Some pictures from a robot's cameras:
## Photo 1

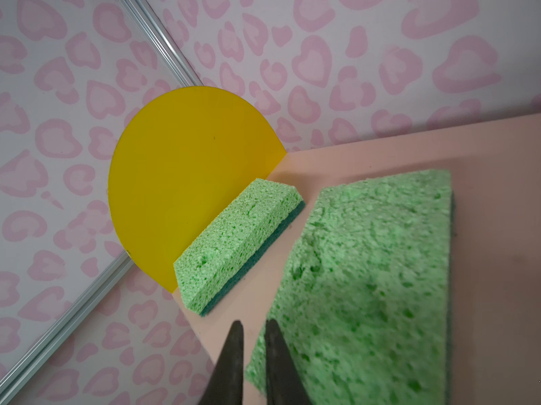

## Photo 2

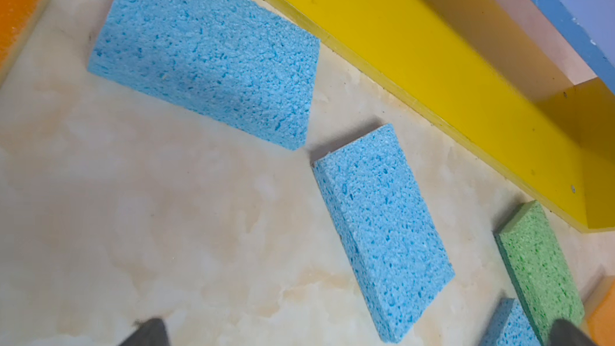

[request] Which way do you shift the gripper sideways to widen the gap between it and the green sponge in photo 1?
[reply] left
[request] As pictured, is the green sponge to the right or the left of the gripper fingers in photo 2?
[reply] right
